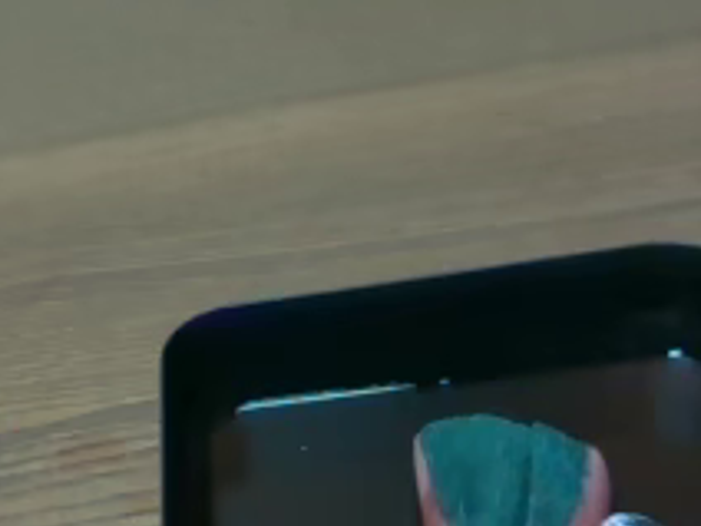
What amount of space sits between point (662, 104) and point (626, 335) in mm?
215

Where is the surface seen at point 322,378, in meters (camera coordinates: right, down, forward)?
(-0.011, 0.040, 0.391)

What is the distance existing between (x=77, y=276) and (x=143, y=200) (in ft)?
0.241

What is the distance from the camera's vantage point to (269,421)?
1.264ft

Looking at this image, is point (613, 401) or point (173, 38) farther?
point (173, 38)

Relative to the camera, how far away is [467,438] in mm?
330

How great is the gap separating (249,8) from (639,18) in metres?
0.212

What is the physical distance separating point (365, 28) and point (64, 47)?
0.170 metres

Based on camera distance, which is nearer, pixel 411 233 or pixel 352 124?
pixel 411 233

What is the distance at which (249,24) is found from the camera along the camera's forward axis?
0.604 m

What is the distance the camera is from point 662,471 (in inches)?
14.07

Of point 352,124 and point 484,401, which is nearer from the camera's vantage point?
point 484,401

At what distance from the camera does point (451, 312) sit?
1.264ft

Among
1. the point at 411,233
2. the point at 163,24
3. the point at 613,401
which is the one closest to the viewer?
the point at 613,401

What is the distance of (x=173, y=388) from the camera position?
358 millimetres

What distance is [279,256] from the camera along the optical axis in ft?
1.600

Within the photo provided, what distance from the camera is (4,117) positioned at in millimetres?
607

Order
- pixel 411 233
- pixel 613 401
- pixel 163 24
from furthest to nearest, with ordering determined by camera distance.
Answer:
pixel 163 24, pixel 411 233, pixel 613 401

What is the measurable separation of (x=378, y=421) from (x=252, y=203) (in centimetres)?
18.0

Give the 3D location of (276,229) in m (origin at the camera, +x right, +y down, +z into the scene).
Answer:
(-0.036, -0.015, 0.508)

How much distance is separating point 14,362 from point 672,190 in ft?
0.946

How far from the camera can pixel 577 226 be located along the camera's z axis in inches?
19.19

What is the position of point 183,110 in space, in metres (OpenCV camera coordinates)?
(-0.097, -0.089, 0.623)
